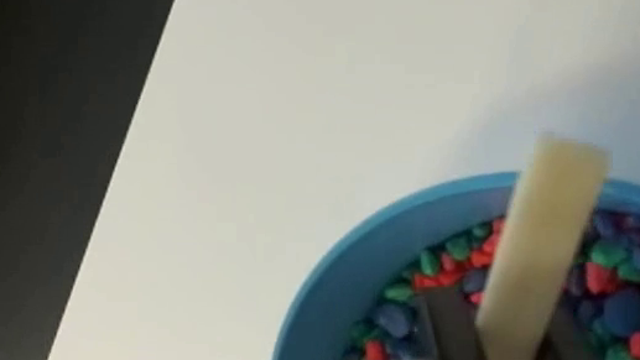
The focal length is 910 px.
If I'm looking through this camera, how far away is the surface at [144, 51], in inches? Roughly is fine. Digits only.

28

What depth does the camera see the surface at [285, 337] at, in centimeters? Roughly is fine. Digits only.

24

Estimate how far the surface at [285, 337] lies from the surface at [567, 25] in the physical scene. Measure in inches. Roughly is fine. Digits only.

4

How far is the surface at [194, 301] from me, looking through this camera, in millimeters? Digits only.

360

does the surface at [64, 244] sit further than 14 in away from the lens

yep

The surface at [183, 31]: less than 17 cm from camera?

nope

